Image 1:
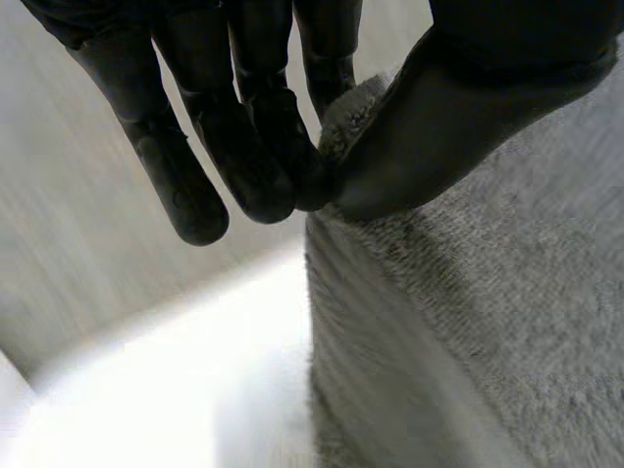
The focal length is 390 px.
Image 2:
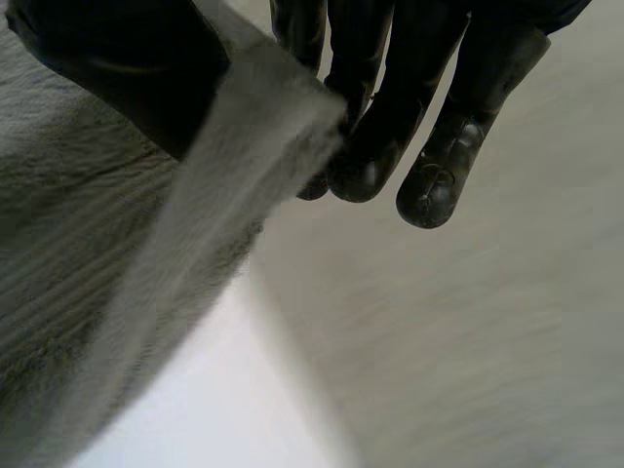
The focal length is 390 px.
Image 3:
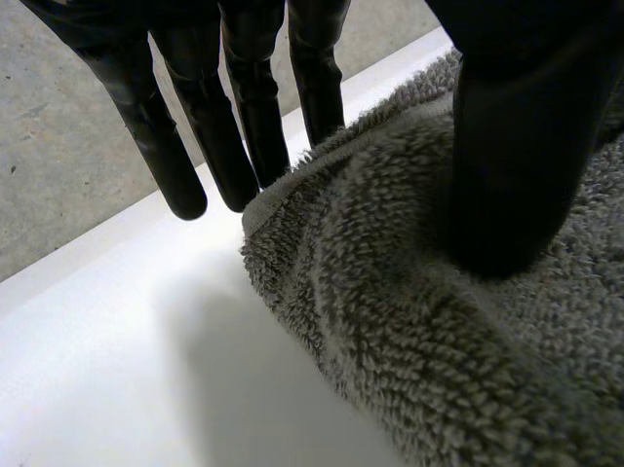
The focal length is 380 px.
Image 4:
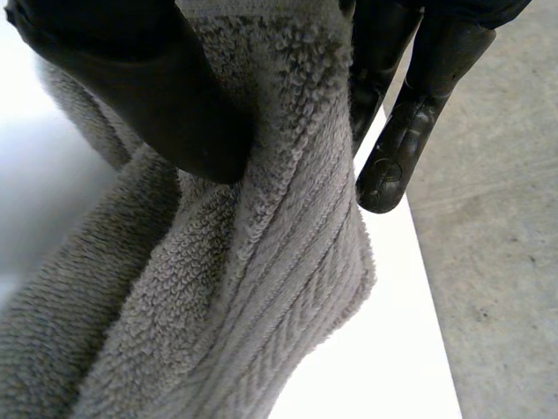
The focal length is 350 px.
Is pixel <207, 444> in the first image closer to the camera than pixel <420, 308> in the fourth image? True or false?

True.

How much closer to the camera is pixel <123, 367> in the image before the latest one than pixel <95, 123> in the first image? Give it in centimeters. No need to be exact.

24 cm.

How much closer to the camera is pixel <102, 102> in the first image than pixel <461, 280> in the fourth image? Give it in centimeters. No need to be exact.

15 cm.

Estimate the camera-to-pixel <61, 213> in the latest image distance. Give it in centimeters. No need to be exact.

Roughly 28 cm.

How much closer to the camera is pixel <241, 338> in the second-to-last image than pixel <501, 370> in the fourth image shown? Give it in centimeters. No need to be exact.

34 cm.

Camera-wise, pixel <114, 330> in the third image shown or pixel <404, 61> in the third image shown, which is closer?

Pixel <114, 330> in the third image shown.

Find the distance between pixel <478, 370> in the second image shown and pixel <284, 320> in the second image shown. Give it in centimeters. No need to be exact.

Roughly 29 cm.

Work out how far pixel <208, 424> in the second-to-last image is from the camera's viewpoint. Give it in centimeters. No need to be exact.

Roughly 18 cm.

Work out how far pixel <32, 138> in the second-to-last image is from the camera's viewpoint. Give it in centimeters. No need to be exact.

Roughly 43 cm.

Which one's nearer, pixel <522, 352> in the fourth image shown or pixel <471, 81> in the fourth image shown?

Pixel <522, 352> in the fourth image shown.

